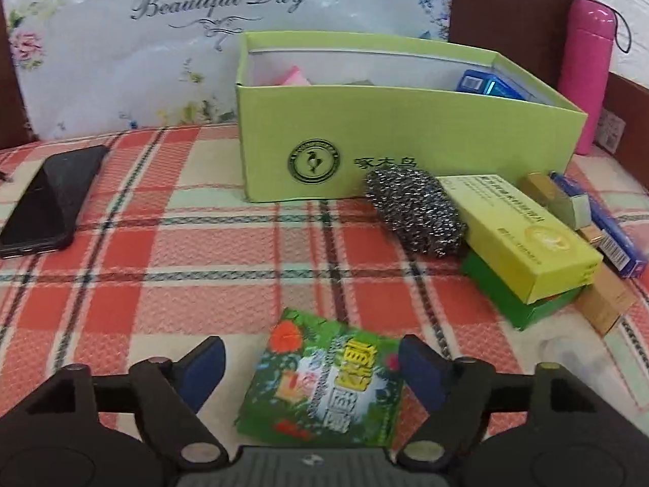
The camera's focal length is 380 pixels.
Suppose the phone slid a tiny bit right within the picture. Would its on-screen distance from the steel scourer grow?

no

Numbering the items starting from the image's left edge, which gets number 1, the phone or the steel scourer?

the phone

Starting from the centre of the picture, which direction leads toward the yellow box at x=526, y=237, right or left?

right

